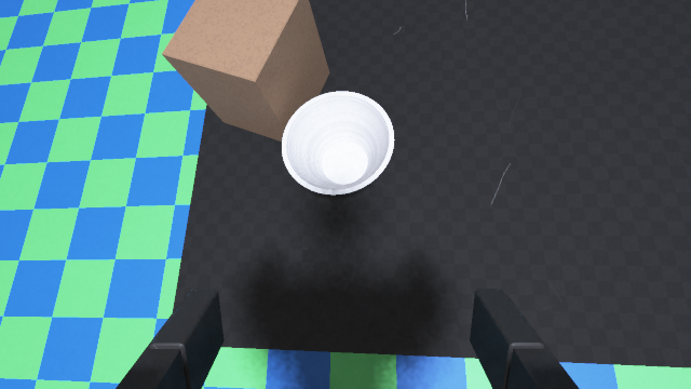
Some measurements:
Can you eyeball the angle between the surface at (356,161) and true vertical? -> roughly 90 degrees
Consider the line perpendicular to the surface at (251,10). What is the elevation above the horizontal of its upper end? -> roughly 90 degrees
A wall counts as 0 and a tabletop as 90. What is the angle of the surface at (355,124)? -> roughly 25 degrees
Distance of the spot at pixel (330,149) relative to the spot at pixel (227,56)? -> roughly 11 centimetres
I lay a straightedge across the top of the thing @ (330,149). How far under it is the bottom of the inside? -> roughly 4 centimetres
